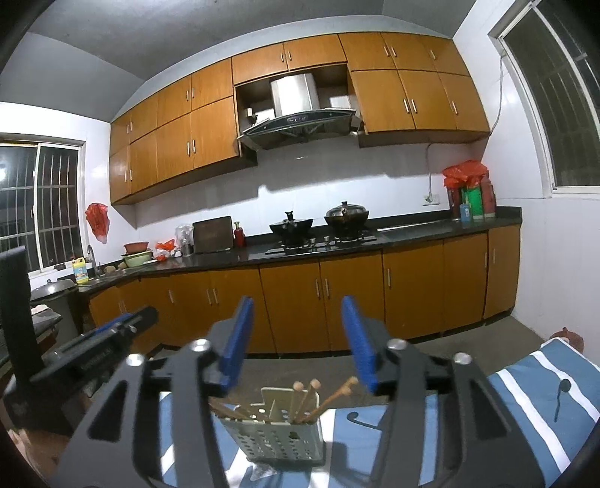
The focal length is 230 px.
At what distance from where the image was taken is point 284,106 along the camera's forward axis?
1.499 metres

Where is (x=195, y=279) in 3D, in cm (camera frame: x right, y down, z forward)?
(-72.6, 24.6, 151.3)

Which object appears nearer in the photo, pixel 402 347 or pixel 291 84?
pixel 402 347

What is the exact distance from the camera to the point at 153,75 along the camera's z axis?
154.8 cm

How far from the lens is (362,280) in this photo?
1.336m

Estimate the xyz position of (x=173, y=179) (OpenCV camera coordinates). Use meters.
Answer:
(-1.080, -0.564, 1.732)

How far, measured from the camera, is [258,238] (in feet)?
6.462

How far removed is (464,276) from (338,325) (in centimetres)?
90.8

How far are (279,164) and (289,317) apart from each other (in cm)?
123.6

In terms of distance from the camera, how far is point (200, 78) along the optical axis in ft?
4.882

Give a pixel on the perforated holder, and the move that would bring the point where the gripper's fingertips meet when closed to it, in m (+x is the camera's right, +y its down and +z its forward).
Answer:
(281,432), offset (-0.021, 0.196, 0.086)

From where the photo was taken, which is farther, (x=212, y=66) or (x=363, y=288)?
(x=212, y=66)

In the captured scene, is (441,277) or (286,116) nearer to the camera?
(441,277)

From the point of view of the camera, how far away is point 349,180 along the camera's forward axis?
1808mm

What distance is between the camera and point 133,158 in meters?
1.705

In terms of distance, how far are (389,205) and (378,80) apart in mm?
1020

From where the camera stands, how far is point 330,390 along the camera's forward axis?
1.117 metres

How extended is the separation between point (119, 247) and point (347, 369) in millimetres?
2464
